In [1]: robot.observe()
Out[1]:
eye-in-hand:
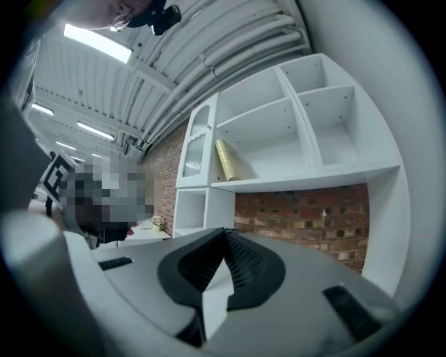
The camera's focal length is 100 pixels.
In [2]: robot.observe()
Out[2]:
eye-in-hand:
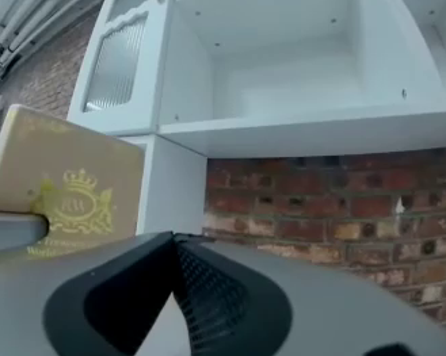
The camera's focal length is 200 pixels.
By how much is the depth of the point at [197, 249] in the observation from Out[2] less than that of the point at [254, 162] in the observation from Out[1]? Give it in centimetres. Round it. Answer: 52 cm
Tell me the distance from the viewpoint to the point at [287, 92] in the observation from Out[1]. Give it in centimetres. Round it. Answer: 33 cm
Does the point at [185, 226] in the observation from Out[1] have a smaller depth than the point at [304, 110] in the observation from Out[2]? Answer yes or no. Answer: No
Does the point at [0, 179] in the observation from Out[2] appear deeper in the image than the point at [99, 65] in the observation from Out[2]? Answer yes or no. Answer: No
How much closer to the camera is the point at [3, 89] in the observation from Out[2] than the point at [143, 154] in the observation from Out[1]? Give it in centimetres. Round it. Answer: 143 cm
